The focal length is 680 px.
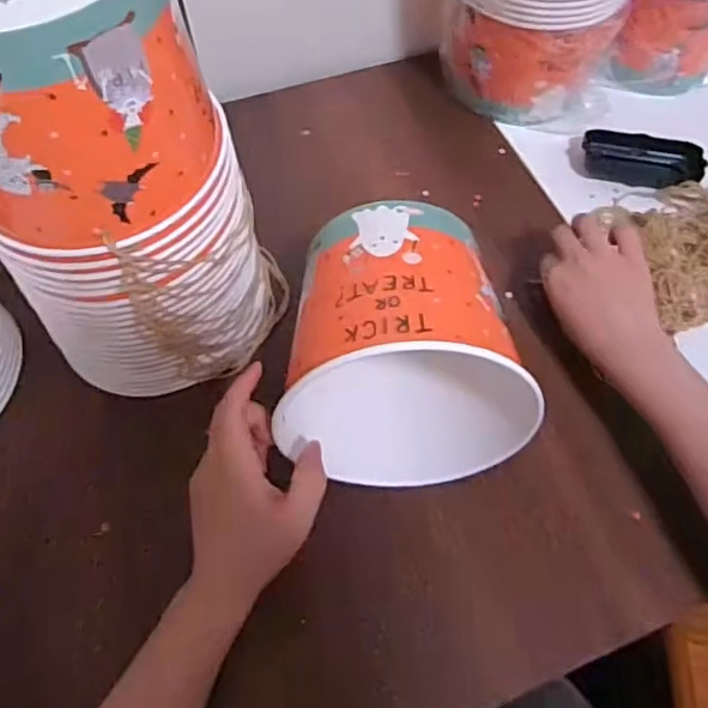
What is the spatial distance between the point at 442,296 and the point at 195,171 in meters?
0.162

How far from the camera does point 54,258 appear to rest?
384 millimetres

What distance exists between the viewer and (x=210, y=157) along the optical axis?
1.292ft

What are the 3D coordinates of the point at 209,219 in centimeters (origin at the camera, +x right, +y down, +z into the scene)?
(-9.2, -8.8, 41.8)

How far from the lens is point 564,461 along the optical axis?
504 mm

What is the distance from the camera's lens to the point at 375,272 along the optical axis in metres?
0.412

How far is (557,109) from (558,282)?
23.9 centimetres

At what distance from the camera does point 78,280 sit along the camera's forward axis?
39.9cm

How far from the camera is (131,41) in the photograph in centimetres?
29.6

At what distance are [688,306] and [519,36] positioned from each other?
27.3cm

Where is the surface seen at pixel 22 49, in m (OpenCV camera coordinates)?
(-0.144, -0.133, 0.273)

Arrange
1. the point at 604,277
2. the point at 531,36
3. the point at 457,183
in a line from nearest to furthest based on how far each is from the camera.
the point at 604,277 < the point at 531,36 < the point at 457,183

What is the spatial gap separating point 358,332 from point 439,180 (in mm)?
295

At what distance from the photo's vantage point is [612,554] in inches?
18.81

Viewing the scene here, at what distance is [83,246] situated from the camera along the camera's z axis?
1.202 ft

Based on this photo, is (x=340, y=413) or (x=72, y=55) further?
(x=340, y=413)

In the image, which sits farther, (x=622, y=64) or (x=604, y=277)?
(x=622, y=64)

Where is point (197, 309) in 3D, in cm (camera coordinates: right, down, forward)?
(-10.7, -3.5, 46.4)

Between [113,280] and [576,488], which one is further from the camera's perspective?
[576,488]

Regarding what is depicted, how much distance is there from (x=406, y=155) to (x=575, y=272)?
224mm

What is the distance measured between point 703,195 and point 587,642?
1.278 ft

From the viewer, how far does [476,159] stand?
0.641 metres

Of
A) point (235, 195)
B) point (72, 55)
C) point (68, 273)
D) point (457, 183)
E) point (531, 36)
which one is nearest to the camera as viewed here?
point (72, 55)
